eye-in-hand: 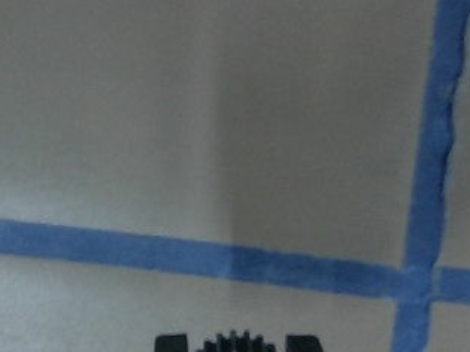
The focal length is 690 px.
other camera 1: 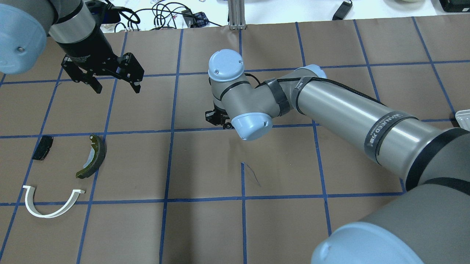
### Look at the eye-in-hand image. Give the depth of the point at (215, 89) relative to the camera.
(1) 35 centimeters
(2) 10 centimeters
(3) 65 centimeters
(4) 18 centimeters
4

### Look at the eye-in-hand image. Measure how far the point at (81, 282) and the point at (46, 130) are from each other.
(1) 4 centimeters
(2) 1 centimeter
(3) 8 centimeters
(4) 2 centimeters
1

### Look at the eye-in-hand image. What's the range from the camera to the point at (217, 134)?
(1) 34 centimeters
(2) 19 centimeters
2

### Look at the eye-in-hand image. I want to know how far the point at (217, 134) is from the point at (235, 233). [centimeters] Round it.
3 centimeters

